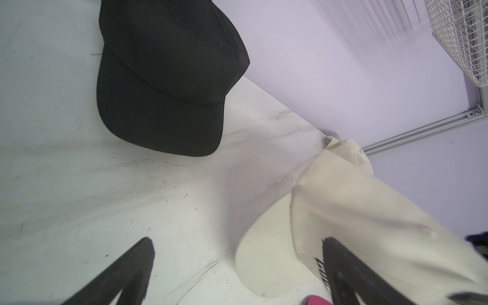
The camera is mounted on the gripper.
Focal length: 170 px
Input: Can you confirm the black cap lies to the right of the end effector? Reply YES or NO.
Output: NO
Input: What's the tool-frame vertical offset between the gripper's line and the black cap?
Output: up: 8.6 cm
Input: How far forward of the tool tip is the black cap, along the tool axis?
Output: ~17.8 cm
